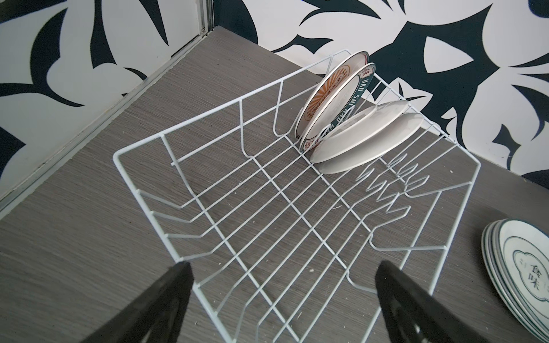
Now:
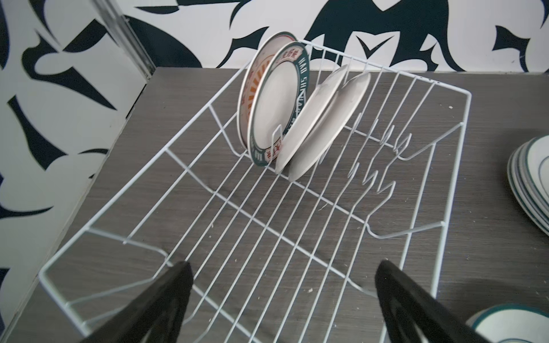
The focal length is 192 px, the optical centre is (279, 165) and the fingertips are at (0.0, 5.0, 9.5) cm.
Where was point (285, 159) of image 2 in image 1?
[329, 155]
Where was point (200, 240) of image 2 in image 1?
[228, 193]
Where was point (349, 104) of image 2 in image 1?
[399, 135]
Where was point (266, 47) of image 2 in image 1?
[351, 58]
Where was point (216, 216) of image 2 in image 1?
[247, 179]
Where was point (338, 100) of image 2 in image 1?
[388, 128]
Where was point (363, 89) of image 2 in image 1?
[414, 128]
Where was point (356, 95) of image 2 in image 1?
[407, 131]
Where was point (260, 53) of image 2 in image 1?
[347, 60]
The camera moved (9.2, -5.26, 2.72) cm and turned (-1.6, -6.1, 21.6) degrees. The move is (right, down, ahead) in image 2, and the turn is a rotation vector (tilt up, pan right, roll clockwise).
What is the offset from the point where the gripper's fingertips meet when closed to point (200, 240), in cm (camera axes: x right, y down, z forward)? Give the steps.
Match in image 1: (228, 193)
Lens distortion: small
Without the rotation = (228, 193) rotated by (1.6, 6.1, -21.6) degrees = (262, 200)
Parallax in x = 262 − 200 = 62 px
Pixels from centre = 262 − 279 = -17 px
Depth = (focal length × move right − pixels from centre × move ahead) ÷ parallax = (192 × 9.2 − (-17) × 2.72) ÷ 62 = (1766.4 − (-46.24)) ÷ 62 = 1812.64 ÷ 62 = 29.2 cm
Right of the camera ≈ -12.1 cm
Down from the camera ≈ 10.7 cm
From the fingertips = (right, down, depth) − fingertips = (-12.1, 10.7, 29.2) − (0.0, 5.0, 9.5) = (-12.1, 5.7, 19.7) cm
Would the fingertips close on that exact spot? no
